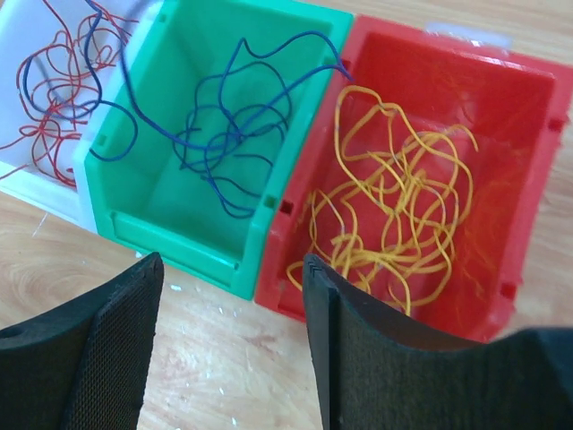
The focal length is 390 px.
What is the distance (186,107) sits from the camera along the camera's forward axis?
0.29m

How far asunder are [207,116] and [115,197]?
10.1 cm

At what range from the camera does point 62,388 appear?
0.06 m

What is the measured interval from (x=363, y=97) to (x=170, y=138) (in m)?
0.14

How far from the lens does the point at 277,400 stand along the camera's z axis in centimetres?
26.1

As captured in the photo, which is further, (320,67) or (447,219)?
(447,219)

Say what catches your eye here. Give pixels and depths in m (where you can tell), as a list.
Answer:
- green bin [159, 228]: 0.246 m
- red cable [47, 125]

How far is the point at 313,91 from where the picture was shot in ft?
0.73

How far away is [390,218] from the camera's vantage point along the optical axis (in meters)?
0.27

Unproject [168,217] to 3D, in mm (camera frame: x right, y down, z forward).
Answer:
(-91, 2, 290)

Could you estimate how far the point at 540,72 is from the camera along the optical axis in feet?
0.70

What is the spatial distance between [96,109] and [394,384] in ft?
0.78

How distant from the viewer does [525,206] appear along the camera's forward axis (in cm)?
20.1

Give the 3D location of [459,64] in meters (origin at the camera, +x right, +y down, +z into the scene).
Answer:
(0.097, -0.085, 0.226)

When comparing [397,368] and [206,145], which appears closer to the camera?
[397,368]

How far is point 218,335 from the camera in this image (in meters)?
0.27

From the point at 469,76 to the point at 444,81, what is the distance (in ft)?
0.05

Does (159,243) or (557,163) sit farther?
(557,163)
